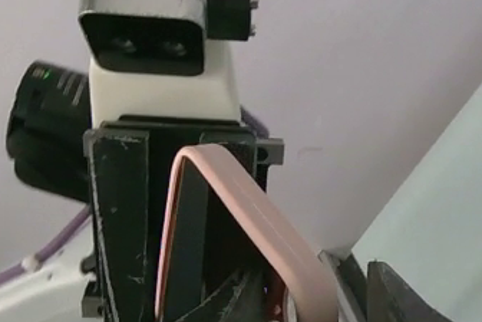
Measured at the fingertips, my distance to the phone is 5.5 cm.
